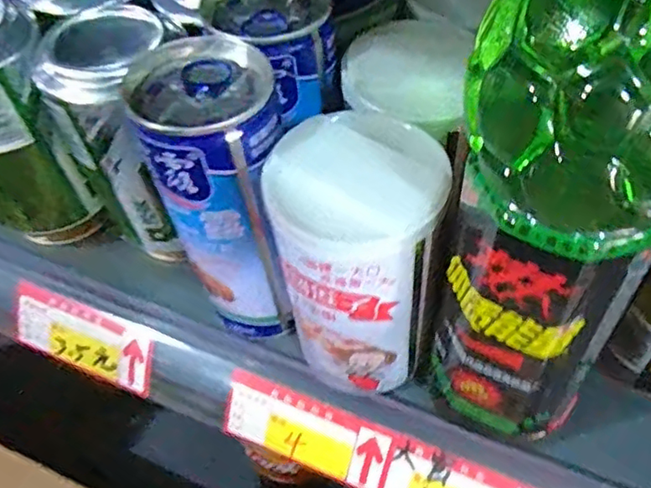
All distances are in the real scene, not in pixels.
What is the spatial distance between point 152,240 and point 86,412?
0.444m

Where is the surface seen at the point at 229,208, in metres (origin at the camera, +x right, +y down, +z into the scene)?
(-0.034, -0.012, 0.229)

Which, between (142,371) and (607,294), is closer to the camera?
(607,294)

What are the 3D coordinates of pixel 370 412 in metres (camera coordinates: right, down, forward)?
(0.022, 0.080, 0.271)

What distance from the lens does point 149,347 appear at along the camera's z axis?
0.321 meters

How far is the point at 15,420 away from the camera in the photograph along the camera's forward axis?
2.141ft

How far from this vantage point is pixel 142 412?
706 mm

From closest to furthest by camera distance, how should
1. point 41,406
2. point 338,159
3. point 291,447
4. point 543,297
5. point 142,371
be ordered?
point 543,297 → point 338,159 → point 291,447 → point 142,371 → point 41,406

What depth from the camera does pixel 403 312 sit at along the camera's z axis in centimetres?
22.4

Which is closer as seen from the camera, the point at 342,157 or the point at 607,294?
the point at 607,294

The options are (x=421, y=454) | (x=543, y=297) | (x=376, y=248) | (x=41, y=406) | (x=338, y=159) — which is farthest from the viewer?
(x=41, y=406)

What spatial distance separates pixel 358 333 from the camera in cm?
23.1

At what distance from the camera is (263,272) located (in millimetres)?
263

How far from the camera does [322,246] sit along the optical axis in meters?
0.196

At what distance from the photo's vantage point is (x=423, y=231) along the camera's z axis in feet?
0.644

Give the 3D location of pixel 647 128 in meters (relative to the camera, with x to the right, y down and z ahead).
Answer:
(0.066, -0.023, 0.117)

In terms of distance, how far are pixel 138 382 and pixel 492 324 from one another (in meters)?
0.211

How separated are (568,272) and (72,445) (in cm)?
66.3

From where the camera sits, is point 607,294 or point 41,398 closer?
point 607,294

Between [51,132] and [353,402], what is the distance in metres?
0.189

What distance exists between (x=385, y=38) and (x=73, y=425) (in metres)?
0.590

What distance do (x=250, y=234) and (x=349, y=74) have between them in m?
0.075

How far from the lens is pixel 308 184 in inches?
8.26
